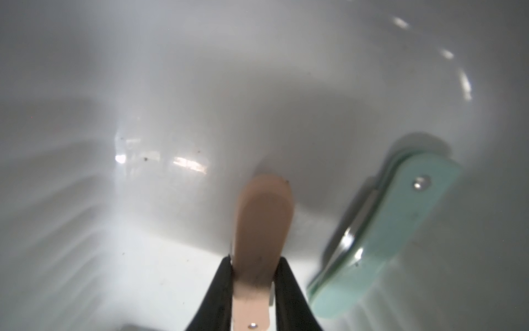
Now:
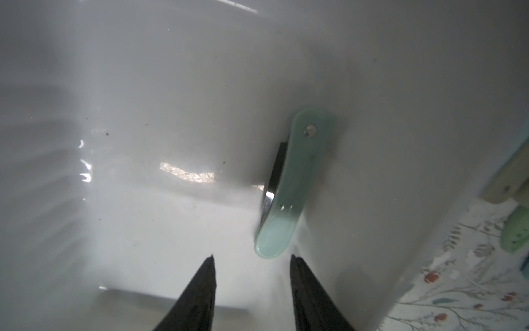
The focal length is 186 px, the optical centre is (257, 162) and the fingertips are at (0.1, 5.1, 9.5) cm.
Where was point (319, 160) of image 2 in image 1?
[421, 218]
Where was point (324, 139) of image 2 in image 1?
[434, 197]
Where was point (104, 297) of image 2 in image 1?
out of view
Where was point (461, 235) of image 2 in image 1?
out of view
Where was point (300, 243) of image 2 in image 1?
[369, 308]
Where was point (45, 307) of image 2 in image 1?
out of view
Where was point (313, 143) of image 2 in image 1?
[421, 198]
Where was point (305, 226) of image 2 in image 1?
[381, 288]
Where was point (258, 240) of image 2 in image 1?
[317, 296]
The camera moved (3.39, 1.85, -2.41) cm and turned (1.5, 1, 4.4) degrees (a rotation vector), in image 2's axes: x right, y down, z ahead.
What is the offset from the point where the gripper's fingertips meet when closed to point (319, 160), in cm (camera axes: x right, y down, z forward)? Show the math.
Match in image 1: (421, 218)
Lens distortion: small
Without the rotation = (421, 218) rotated by (-1.5, -1, -4.4) degrees = (420, 210)
Parallax in x = 420 − 319 = 101 px
Pixels from centre = 420 − 257 = 163 px
Depth = (focal length × move right − pixels from centre × move ahead) / parallax = (186 × 3.39 − 163 × (-2.41)) / 101 = (630.54 − (-392.83)) / 101 = 1023.37 / 101 = 10.1 cm
Right of the camera = (x − centre x) × depth / focal length = (319 − 257) × 10.1 / 186 = 3.4 cm
Down from the camera = (y − centre y) × depth / focal length = (160 − 162) × 10.1 / 186 = -0.1 cm
From the fingertips = (right, down, depth) − fingertips = (3.4, -0.1, 10.1) − (0.1, 5.1, 9.5) = (3.3, -5.2, 0.6) cm
Between the fingers? no
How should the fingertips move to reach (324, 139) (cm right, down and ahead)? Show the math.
Match in image 1: (434, 197)
Lens distortion: small
Without the rotation = (434, 197) rotated by (-1.5, -1, -4.4) degrees = (431, 188)
Parallax in x = 431 − 324 = 107 px
Pixels from centre = 431 − 257 = 174 px
Depth = (focal length × move right − pixels from centre × move ahead) / parallax = (186 × 3.39 − 174 × (-2.41)) / 107 = (630.54 − (-419.34)) / 107 = 1049.88 / 107 = 9.8 cm
Right of the camera = (x − centre x) × depth / focal length = (324 − 257) × 9.8 / 186 = 3.5 cm
Down from the camera = (y − centre y) × depth / focal length = (139 − 162) × 9.8 / 186 = -1.2 cm
From the fingertips = (right, down, depth) − fingertips = (3.5, -1.2, 9.8) − (0.1, 5.1, 9.5) = (3.4, -6.3, 0.3) cm
Between the fingers? no
